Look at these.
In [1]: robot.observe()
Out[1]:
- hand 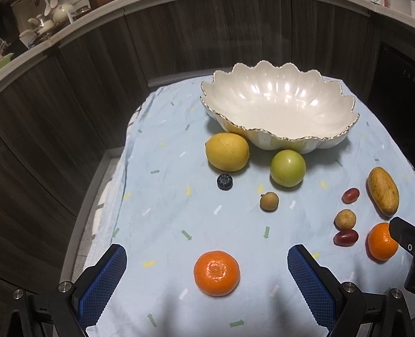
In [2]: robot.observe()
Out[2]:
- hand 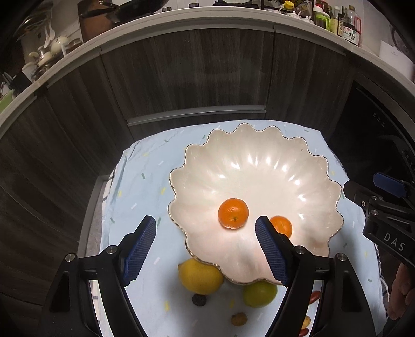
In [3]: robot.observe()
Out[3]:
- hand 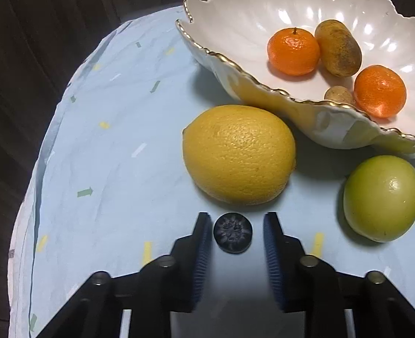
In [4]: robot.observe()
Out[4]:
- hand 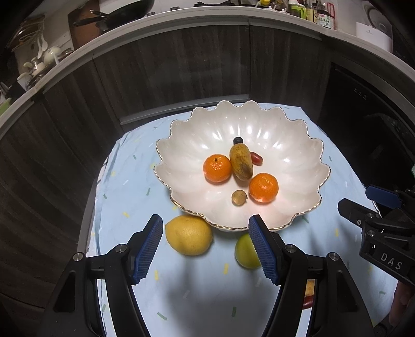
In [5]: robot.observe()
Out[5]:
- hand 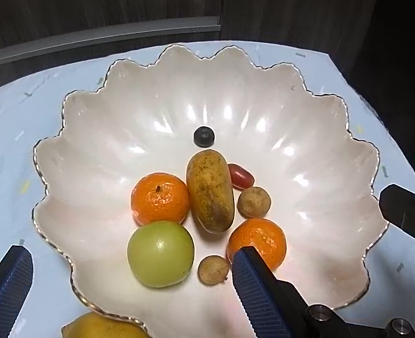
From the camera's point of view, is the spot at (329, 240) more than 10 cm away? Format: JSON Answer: {"answer": true}
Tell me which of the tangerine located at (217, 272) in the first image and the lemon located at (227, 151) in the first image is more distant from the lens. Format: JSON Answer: {"answer": "lemon"}
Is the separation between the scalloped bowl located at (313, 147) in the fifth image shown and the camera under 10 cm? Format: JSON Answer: {"answer": false}
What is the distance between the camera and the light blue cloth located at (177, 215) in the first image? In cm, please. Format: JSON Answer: {"answer_cm": 24.2}
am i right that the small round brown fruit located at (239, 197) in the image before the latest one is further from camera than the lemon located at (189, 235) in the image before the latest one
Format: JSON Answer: {"answer": true}
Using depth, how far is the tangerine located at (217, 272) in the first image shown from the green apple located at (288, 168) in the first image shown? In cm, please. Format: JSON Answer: {"answer_cm": 14.7}
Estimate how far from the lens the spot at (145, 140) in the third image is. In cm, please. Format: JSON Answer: {"answer_cm": 16.7}
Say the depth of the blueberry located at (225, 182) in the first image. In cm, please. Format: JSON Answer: {"answer_cm": 25.8}
